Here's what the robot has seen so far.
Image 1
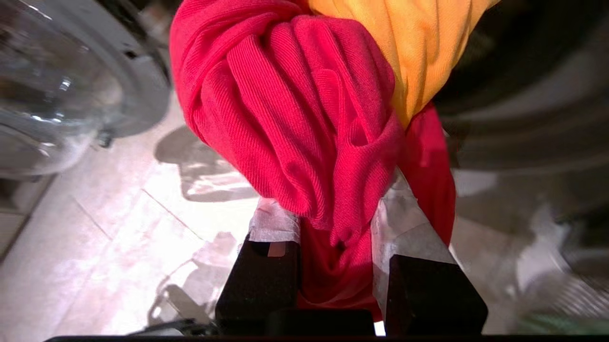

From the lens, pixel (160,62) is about 47 cm away.
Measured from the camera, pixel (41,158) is 47 cm away.
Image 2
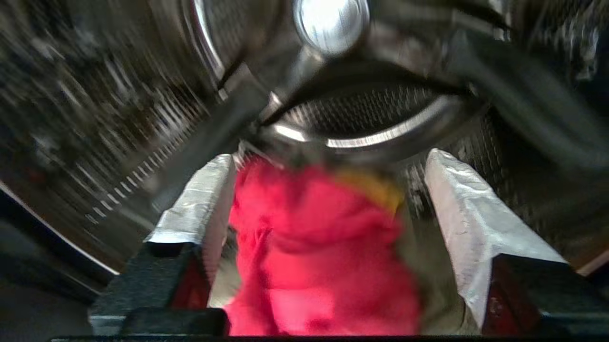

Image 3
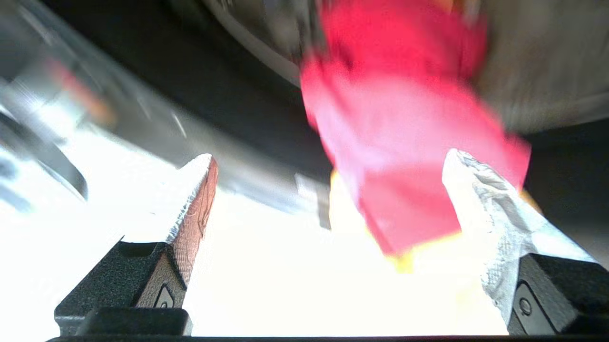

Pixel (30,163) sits 26 cm from the camera.
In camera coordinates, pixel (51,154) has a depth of 27 cm.
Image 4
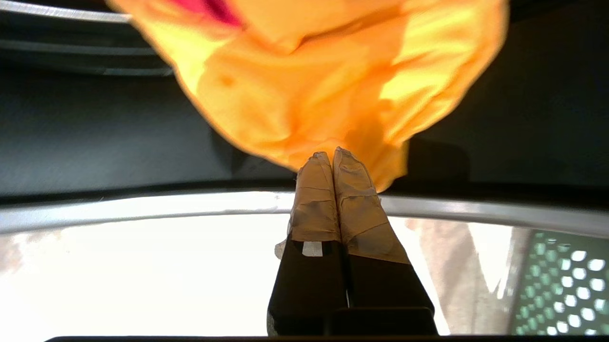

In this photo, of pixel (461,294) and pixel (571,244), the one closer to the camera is pixel (571,244).
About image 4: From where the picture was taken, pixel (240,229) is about 57 cm away.
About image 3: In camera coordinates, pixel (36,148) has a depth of 26 cm.
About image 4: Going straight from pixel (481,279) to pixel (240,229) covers 44 cm.
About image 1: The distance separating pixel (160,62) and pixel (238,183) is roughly 49 cm.
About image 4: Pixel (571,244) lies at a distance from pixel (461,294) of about 20 cm.
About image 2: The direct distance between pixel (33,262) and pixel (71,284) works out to 3 cm.
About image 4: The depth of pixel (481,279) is 54 cm.
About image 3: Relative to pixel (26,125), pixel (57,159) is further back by 5 cm.
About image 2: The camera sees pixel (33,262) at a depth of 23 cm.
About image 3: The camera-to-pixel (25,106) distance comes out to 22 cm.
